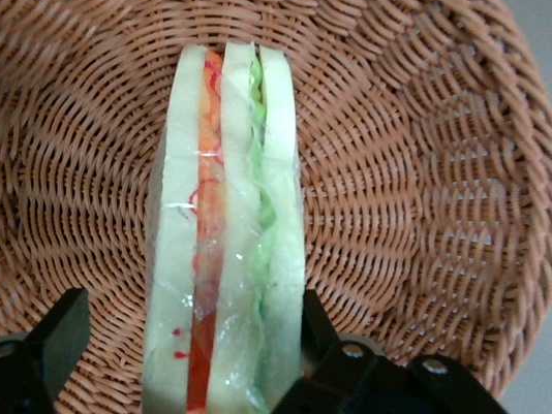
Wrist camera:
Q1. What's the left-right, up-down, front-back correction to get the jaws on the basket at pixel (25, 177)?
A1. 9.3 cm left, 4.1 cm up, 5.7 cm forward

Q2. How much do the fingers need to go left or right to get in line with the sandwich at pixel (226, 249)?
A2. 1.3 cm right

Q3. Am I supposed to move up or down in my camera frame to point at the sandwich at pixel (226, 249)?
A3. up

